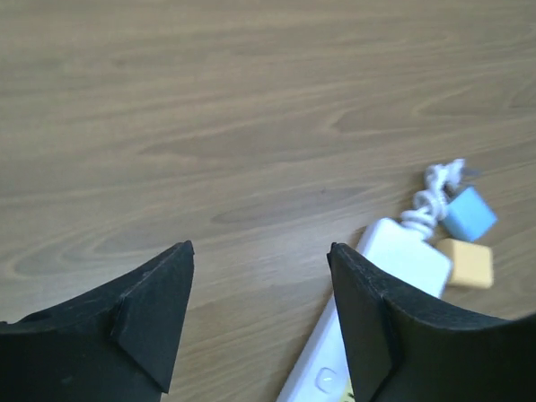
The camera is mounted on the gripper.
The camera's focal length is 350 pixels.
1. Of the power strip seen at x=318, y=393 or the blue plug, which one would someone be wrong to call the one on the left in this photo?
The blue plug.
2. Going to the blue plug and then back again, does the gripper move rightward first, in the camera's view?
Yes.
